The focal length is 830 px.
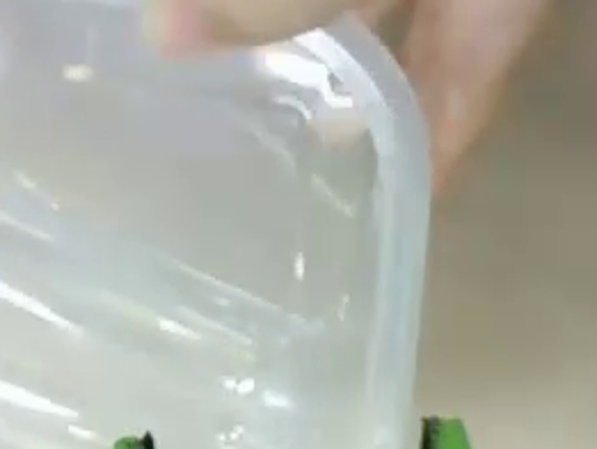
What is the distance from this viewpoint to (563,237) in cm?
33.3

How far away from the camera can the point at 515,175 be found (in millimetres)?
329

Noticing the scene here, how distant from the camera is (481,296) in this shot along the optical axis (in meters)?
0.352

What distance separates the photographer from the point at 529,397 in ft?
1.194

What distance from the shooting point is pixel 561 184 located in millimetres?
326

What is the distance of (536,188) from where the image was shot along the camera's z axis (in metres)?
0.329

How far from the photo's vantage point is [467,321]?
358mm

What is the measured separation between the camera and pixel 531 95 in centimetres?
31.6
